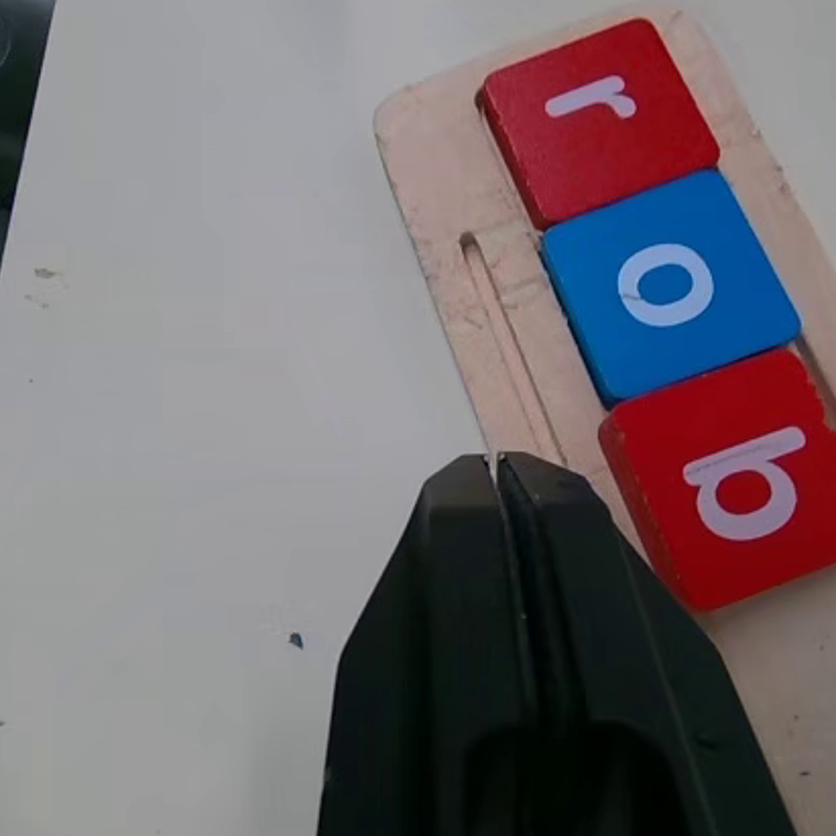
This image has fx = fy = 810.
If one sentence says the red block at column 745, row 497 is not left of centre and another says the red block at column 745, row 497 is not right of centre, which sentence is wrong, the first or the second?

the second

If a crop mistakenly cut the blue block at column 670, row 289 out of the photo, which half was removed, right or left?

right

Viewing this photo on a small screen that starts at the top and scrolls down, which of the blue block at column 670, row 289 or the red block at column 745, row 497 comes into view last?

the red block

